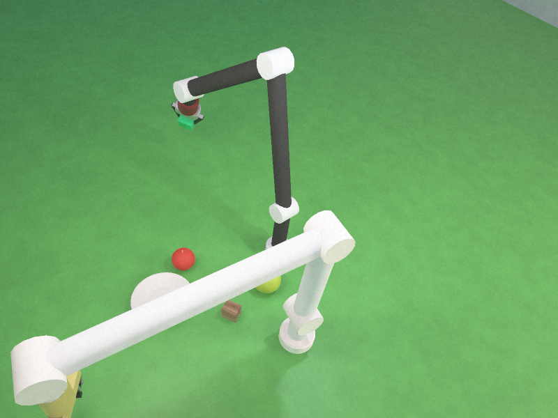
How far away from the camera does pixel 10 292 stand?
1107 millimetres

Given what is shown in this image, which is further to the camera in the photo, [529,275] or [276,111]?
[529,275]

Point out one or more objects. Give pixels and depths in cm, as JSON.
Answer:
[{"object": "block", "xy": [231, 311], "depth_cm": 109.1}]

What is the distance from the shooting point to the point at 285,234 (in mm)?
1213

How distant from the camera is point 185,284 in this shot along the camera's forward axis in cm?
115.8

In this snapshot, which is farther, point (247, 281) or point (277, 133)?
point (277, 133)

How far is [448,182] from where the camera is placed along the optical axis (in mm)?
1624

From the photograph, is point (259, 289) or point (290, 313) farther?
point (259, 289)

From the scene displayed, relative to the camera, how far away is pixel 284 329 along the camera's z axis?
1.075m

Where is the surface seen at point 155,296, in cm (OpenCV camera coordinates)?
(-34.3, 24.3, 113.8)

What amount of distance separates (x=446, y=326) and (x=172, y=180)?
39.71 inches

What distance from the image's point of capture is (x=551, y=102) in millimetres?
2174

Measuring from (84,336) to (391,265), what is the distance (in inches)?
36.60

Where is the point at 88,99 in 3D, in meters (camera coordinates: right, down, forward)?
(-0.815, -0.471, 1.762)

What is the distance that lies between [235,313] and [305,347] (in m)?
0.204

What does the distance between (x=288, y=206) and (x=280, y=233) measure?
0.108 metres

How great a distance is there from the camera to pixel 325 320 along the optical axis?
3.757ft

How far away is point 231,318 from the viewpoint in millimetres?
1108
